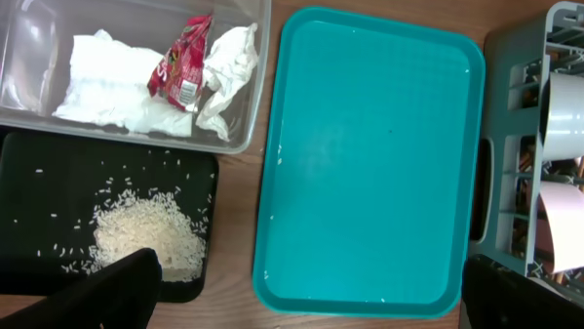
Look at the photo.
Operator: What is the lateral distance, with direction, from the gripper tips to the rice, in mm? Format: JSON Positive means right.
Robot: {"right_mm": -209}
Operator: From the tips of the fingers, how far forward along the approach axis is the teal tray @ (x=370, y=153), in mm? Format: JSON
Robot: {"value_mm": 336}
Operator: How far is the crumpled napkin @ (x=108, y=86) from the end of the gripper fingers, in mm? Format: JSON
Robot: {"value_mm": 392}
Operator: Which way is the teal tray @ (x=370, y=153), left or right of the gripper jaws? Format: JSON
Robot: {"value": "right"}
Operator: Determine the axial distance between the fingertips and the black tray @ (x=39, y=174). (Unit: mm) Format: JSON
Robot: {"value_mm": 263}
